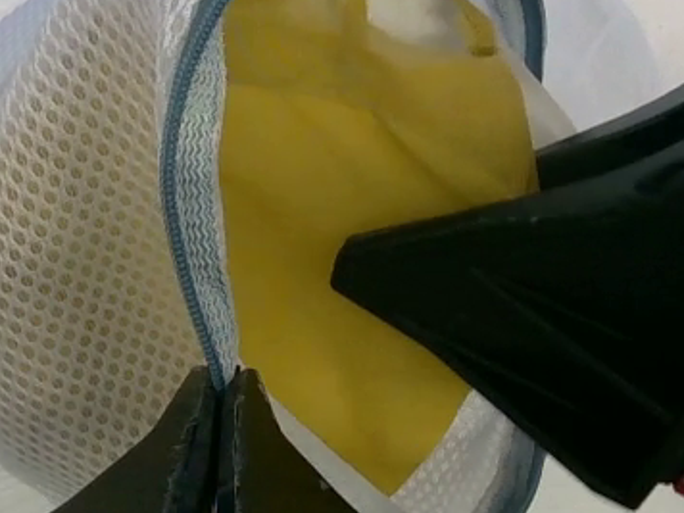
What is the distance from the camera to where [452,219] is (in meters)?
0.158

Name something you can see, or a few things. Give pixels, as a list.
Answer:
- white mesh laundry bag (43, 229)

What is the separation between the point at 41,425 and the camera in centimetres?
16.5

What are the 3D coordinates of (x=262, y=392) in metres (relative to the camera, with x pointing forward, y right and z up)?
(0.128, -0.014, -0.023)

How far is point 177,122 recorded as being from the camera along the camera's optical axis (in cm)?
13.9

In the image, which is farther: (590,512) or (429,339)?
(590,512)

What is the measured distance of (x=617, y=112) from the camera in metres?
0.358

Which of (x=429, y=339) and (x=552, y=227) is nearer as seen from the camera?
(x=552, y=227)

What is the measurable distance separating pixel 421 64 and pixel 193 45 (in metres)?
0.053

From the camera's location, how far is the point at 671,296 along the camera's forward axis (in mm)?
134

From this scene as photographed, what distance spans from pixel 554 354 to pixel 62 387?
10.5 cm

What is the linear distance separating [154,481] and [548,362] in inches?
3.73

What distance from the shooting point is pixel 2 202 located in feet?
0.492

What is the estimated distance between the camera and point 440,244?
0.158m

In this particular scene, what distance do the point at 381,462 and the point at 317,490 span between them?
10.2 centimetres

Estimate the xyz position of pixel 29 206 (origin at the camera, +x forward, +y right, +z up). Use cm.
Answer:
(15.0, -6.5, 1.0)

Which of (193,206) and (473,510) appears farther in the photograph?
(473,510)

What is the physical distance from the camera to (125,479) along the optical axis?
0.089m
